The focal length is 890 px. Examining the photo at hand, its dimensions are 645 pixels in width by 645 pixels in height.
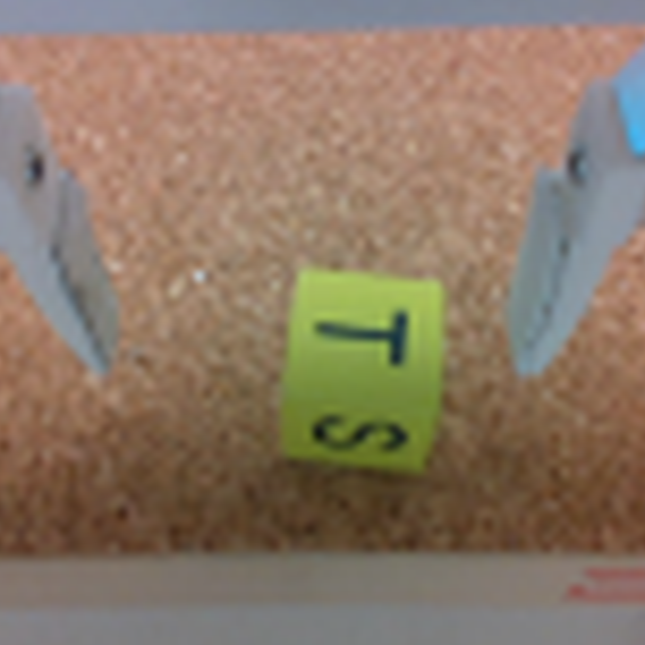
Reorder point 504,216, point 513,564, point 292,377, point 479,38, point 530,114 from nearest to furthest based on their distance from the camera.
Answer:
point 292,377
point 513,564
point 504,216
point 530,114
point 479,38

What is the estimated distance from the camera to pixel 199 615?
29.4 centimetres

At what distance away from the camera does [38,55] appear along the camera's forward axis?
30.1cm

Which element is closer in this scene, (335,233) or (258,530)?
(258,530)

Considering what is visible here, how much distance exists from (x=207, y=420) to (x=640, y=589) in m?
0.118

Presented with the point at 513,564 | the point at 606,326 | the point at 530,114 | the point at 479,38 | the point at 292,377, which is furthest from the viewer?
the point at 479,38

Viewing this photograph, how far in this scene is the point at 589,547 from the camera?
8.24 inches

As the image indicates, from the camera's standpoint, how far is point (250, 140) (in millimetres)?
281

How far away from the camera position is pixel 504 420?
227 mm

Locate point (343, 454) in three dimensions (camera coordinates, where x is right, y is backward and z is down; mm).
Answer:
(5, -212, 31)

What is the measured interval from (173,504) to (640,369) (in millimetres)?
125

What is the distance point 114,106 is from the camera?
28.8cm

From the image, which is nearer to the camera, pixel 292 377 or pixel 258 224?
pixel 292 377

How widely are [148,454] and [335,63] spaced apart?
0.151 meters

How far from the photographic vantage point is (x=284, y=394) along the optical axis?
195mm

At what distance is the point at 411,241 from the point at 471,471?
0.239ft

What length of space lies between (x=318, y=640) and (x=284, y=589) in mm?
74

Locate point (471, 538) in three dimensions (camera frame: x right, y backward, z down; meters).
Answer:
(0.035, -0.210, 0.051)

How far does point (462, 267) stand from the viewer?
254mm

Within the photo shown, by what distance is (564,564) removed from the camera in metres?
0.215

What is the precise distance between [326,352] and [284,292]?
5.4 centimetres

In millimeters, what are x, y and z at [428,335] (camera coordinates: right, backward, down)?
(24, -200, 3)

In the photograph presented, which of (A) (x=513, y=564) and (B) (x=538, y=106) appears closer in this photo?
(A) (x=513, y=564)
